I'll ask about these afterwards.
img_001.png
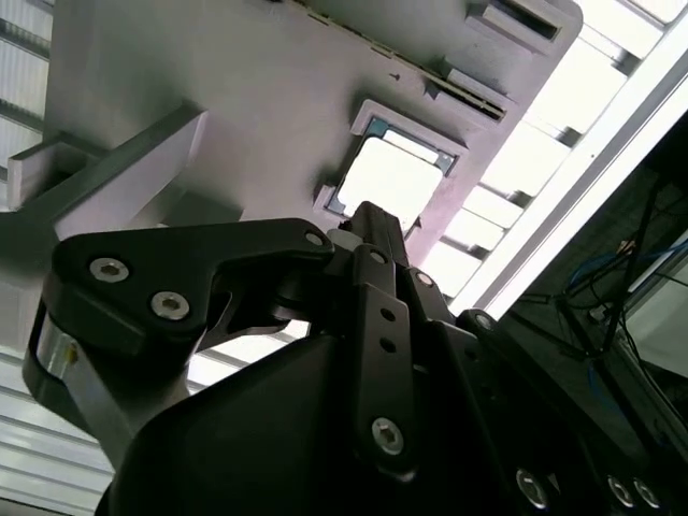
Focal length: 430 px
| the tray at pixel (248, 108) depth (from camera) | 21.1 cm |
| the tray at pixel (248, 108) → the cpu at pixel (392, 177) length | 7.9 cm |
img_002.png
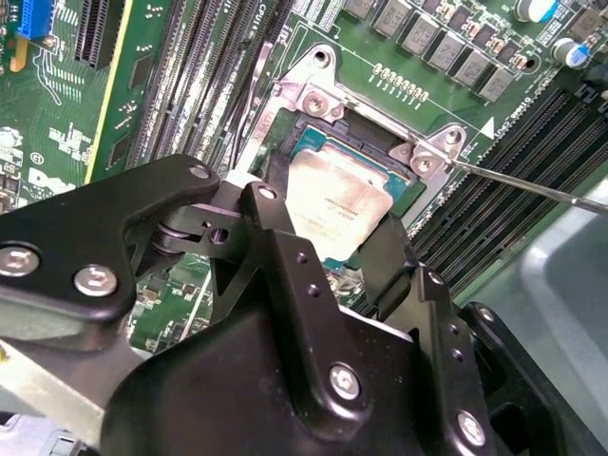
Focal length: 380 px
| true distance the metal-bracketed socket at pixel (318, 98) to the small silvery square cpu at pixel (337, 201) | 4.1 cm |
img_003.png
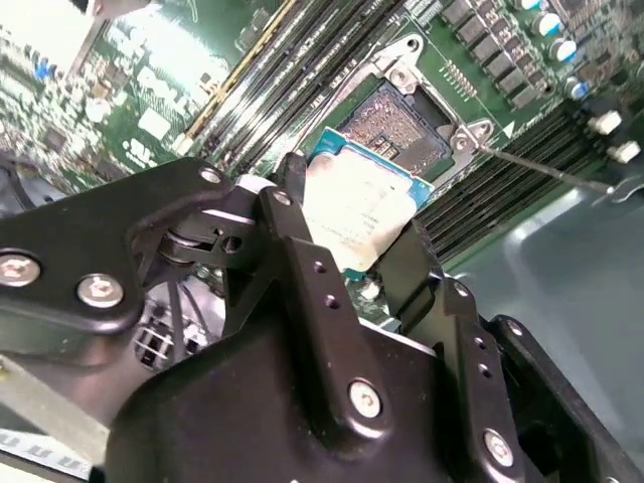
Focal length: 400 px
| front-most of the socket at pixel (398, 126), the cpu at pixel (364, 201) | The cpu |
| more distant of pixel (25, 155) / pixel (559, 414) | Pixel (25, 155) |
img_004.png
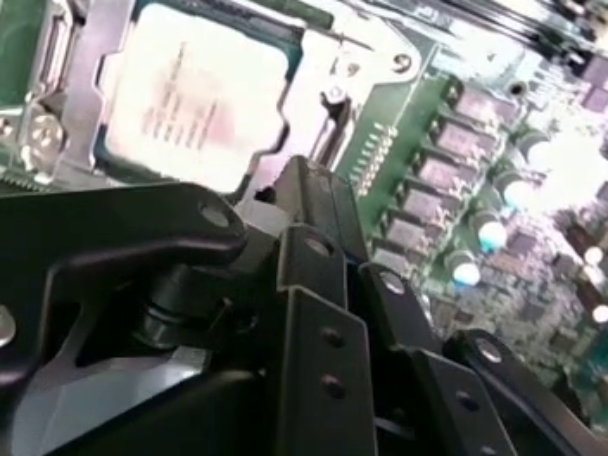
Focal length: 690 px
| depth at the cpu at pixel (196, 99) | 17.6 cm |
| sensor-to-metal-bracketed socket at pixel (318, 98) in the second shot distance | 12.8 cm |
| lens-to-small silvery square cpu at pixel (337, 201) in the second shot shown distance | 14.9 cm |
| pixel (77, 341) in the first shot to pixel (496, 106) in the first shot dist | 17.6 cm |
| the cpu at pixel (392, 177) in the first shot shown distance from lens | 21.1 cm |
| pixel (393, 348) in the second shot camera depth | 8.9 cm |
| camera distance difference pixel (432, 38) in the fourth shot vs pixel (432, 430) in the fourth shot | 8.8 cm |
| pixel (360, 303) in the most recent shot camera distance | 12.3 cm |
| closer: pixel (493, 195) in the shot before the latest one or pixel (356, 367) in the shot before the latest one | Pixel (356, 367) in the shot before the latest one |
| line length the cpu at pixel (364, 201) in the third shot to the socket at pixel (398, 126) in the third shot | 7.0 cm |
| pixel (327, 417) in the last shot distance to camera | 7.9 cm |
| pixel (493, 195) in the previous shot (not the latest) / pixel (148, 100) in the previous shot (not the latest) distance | 18.9 cm |
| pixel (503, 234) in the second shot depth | 16.2 cm |
